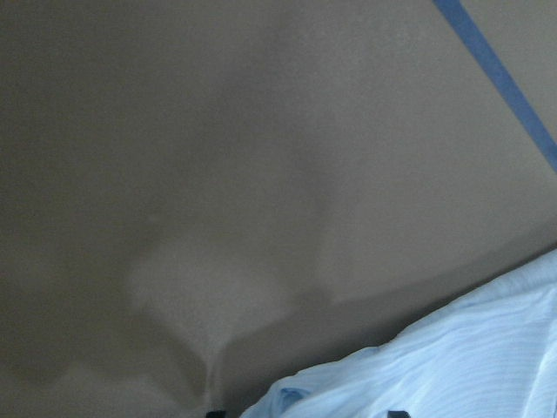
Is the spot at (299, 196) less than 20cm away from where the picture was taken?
Yes.
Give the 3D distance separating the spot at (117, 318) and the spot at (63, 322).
Around 1.6cm.
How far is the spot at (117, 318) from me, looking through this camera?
Around 13.7cm.
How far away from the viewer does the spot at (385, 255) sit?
Around 17.9cm.
